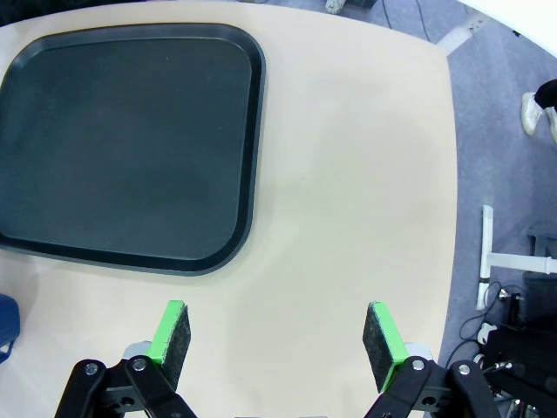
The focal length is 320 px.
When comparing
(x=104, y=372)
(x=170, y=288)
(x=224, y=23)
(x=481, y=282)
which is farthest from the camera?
(x=481, y=282)

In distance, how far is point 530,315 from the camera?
1212mm

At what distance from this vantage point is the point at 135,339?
0.28 metres

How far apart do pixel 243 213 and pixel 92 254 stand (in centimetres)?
16.3

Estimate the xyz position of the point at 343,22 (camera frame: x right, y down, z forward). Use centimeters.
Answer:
(7.9, -23.1, 33.7)

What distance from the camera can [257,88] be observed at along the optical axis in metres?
0.31

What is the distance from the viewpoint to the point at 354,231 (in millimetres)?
320

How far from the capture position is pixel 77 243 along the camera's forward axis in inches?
11.11

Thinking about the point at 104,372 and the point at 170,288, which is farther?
the point at 170,288

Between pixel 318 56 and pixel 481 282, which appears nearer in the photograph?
pixel 318 56

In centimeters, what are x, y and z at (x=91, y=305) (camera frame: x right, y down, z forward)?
(-19.8, 10.1, 28.2)

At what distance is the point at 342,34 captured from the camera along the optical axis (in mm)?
336

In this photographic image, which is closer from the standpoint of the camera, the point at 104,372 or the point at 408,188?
the point at 104,372

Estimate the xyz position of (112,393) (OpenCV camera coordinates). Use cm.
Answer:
(-5.2, 5.7, 7.7)

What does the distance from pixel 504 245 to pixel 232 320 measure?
1543 millimetres

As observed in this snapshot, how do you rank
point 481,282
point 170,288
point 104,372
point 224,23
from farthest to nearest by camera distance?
point 481,282
point 224,23
point 170,288
point 104,372

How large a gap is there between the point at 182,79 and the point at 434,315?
0.39 meters

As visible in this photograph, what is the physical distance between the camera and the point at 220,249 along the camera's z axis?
0.30m

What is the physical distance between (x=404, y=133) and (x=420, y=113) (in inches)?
1.53

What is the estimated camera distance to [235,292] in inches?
11.89

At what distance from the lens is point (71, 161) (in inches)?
11.31

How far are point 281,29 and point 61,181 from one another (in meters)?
0.30

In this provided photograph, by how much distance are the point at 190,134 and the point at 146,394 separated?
268mm
